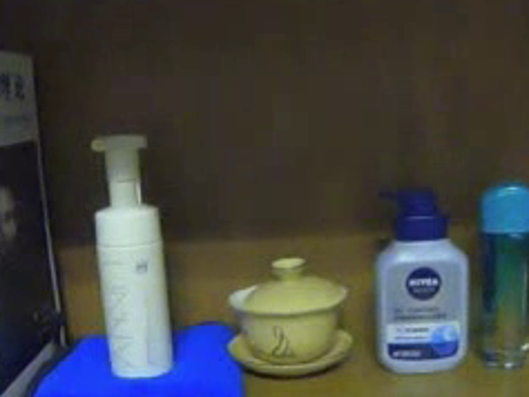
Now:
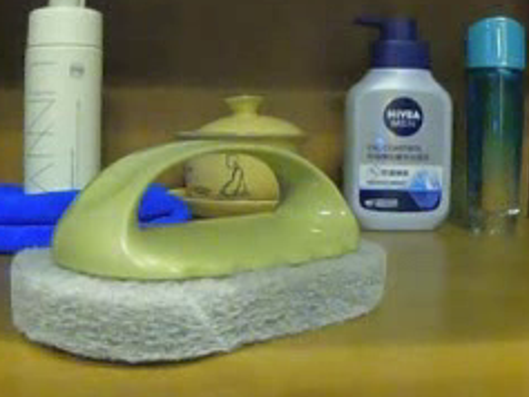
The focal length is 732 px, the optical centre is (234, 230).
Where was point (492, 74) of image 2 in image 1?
[503, 238]
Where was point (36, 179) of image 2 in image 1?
[120, 357]
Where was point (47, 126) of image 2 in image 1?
[123, 313]
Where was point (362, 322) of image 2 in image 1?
out of view
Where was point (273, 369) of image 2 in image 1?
out of view
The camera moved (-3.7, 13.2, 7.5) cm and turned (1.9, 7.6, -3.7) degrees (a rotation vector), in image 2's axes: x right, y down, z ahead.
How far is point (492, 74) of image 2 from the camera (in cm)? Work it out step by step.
Same point in image 1: (503, 238)
Lens distortion: too large to triangulate
Depth by eye ≈ 39.9 cm
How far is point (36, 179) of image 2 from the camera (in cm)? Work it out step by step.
Same point in image 1: (120, 357)
Lens distortion: too large to triangulate
Depth by eye ≈ 37.9 cm
